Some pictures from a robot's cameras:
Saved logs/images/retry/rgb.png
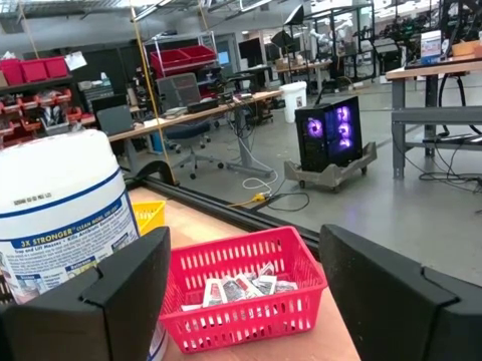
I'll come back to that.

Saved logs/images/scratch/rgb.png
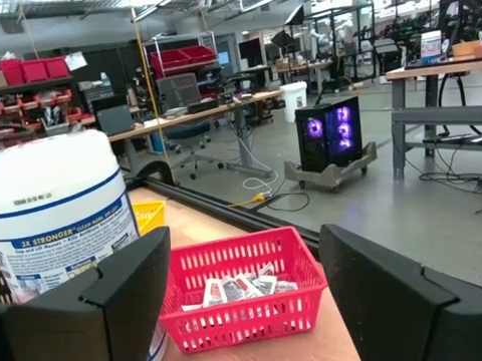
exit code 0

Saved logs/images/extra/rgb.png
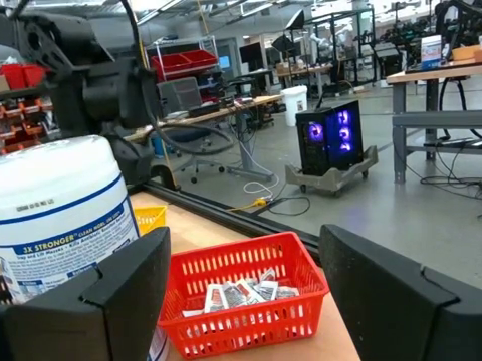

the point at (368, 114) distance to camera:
4.16 m
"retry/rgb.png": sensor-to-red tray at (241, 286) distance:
0.33 m
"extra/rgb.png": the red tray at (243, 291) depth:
0.33 m
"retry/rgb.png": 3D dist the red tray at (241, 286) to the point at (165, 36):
4.32 m
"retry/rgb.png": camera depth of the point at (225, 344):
0.29 m
